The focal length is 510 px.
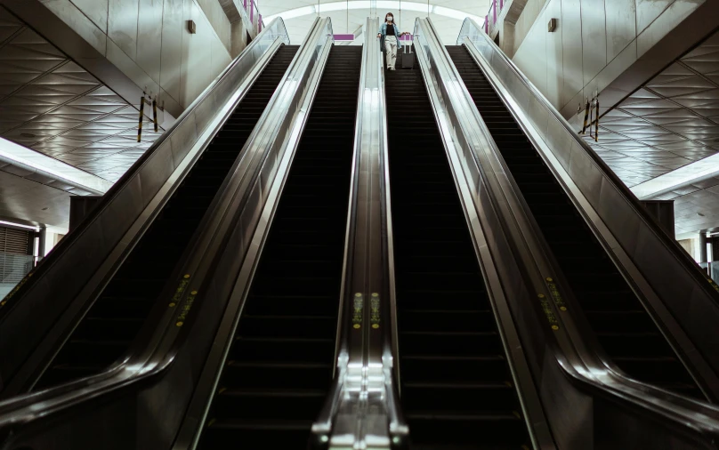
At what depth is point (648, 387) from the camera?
2.63m

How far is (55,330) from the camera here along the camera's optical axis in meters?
4.07

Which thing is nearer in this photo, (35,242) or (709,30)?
(709,30)

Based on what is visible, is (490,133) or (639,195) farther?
(639,195)

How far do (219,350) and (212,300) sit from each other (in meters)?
0.39

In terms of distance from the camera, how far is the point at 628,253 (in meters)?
4.87

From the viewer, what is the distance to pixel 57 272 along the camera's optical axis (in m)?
4.25

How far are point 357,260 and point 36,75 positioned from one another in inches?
177

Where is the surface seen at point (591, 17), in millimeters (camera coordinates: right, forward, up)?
(3439, 7582, 3083)

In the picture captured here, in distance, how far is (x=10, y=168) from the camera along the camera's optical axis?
1002 centimetres

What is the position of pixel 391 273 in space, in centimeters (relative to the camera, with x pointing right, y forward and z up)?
(27, 433, -41)

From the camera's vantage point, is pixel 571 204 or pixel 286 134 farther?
pixel 286 134

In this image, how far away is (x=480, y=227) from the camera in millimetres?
5285

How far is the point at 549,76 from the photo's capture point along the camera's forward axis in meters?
9.80

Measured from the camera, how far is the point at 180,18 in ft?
28.4

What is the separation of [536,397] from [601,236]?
8.18ft

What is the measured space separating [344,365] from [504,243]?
2.16 metres

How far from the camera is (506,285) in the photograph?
429 cm

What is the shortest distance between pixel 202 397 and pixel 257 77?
8582 millimetres

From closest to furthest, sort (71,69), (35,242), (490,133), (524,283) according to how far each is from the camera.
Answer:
(524,283)
(71,69)
(490,133)
(35,242)

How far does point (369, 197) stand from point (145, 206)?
2549mm

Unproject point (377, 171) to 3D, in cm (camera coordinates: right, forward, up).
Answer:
(22, 605, 64)

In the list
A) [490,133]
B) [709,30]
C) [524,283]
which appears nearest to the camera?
[524,283]
